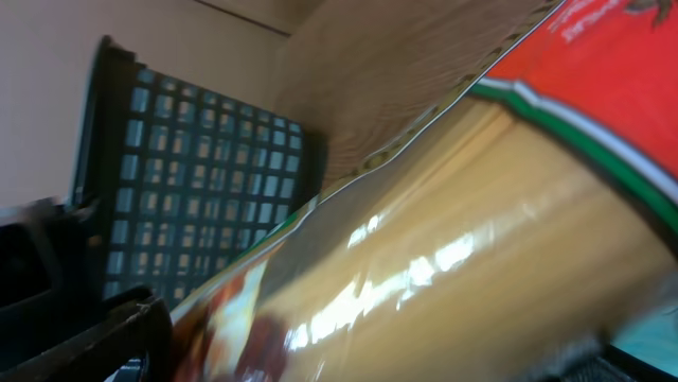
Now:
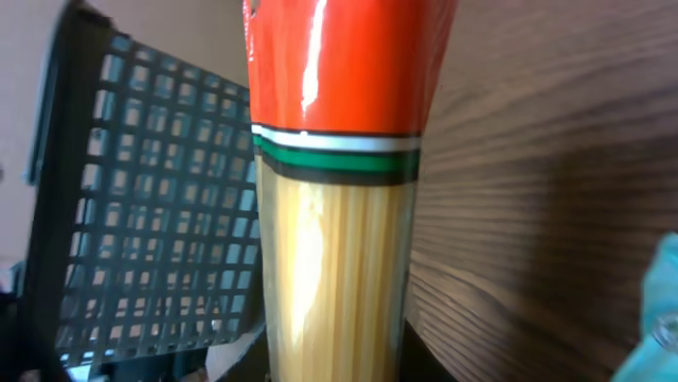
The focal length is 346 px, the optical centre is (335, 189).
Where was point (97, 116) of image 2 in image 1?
[128, 142]
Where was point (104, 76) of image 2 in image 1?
[133, 106]
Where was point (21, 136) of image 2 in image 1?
[41, 162]
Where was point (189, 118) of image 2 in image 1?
[209, 139]
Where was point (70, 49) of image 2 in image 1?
[103, 84]
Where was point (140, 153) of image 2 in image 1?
[166, 174]
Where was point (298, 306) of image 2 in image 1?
moved
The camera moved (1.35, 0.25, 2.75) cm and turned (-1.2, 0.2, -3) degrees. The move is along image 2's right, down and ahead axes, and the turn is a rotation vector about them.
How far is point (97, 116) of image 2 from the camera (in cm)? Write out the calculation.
In image 1: (128, 142)
Lens distortion: small
With the camera's turn undone = (128, 142) rotated by (1.2, -0.2, 3) degrees = (129, 124)
Shift in x = 129 − 97 = 32 px
Pixels from centre = 129 − 335 = -206 px
Depth = (focal length × move right − pixels from centre × move ahead) / shift = (346 × 1.35 − (-206) × 2.75) / 32 = (467.1 − (-566.5)) / 32 = 1033.6 / 32 = 32.3 cm
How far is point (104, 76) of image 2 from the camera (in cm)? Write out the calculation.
In image 1: (133, 106)
Lens distortion: small
With the camera's turn undone = (133, 106) rotated by (1.2, -0.2, 3) degrees = (135, 88)
Shift in x = 135 − 104 = 31 px
Pixels from centre = 135 − 335 = -200 px
Depth = (focal length × move right − pixels from centre × move ahead) / shift = (346 × 1.35 − (-200) × 2.75) / 31 = (467.1 − (-550)) / 31 = 1017.1 / 31 = 32.8 cm
